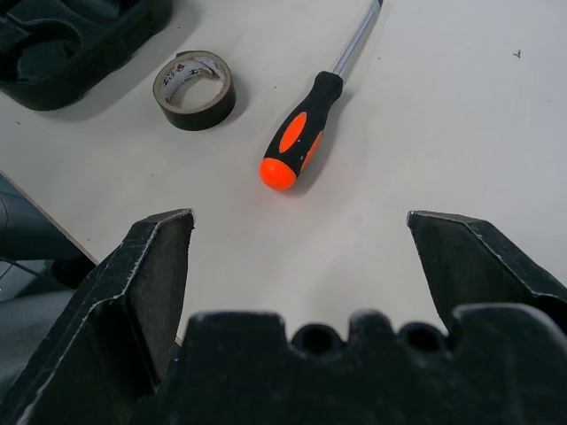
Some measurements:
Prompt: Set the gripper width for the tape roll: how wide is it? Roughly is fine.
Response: 5 centimeters.

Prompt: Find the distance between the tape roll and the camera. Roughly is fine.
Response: 24 centimeters.

